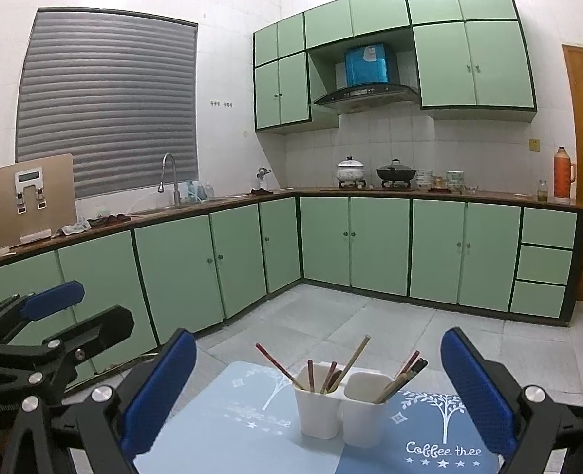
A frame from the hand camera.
(1) Is pixel 452,74 or is pixel 355,264 the farther one from the camera?
Solution: pixel 355,264
(2) Distance between pixel 184,337 and pixel 197,130 please
Report lengths in centimetres. Number only.
Solution: 241
(3) What's farther from the viewpoint: pixel 184,337 or pixel 124,255?
Solution: pixel 124,255
(4) I'm trying to figure out if pixel 197,130 or pixel 88,98 is closer to the camera. Which?
Solution: pixel 88,98
(5) Is the gap between the camera and pixel 391,14 smaller than 100 centimeters?
Solution: no
(6) Let me check the distance from pixel 391,14 to pixel 355,264. Report lengths in centimetres. Number only.
Solution: 193
(7) What's the distance between pixel 88,98 and pixel 124,255? Report lengths in centimetres. Number only.
Solution: 114
